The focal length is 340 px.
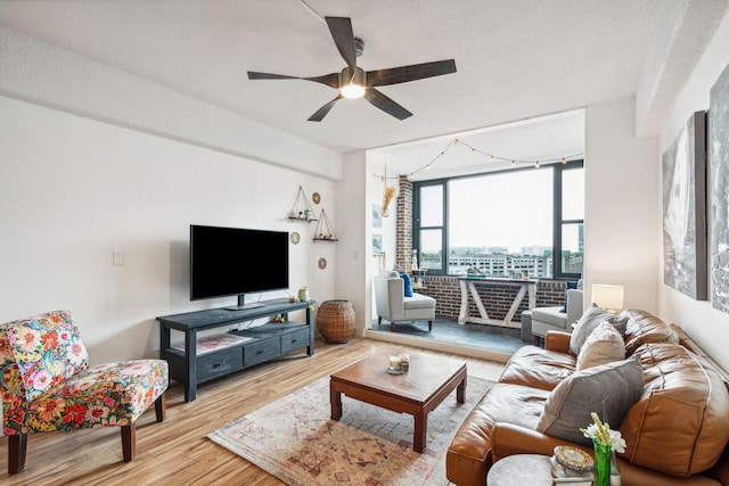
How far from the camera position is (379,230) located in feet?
20.3

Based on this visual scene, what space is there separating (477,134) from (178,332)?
4.04 metres

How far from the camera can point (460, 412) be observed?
266 centimetres

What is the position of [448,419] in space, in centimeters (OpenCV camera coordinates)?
(62, 132, 255)

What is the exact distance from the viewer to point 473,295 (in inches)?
225

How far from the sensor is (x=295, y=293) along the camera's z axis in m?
4.60

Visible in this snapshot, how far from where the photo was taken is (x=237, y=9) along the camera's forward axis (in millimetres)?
2051

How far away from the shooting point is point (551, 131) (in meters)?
4.23

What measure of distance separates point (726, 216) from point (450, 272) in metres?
4.99

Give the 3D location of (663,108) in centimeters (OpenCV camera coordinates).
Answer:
(220, -99, 252)

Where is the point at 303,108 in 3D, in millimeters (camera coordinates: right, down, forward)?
(-624, -1376, 3512)

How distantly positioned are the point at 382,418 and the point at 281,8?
2.82 m

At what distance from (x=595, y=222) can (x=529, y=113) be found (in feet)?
4.23

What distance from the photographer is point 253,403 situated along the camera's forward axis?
2.81 metres

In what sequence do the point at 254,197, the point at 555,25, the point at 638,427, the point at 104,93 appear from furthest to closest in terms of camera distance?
the point at 254,197
the point at 104,93
the point at 555,25
the point at 638,427

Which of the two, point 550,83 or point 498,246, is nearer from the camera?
point 550,83

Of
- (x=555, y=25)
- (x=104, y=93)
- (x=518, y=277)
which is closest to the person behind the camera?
(x=555, y=25)

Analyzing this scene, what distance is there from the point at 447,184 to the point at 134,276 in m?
5.18

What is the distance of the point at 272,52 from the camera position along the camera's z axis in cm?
250

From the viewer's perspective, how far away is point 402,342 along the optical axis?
15.1ft

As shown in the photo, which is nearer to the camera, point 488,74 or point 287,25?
point 287,25

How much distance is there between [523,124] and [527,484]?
12.0 ft

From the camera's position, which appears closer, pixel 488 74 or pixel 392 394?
pixel 392 394
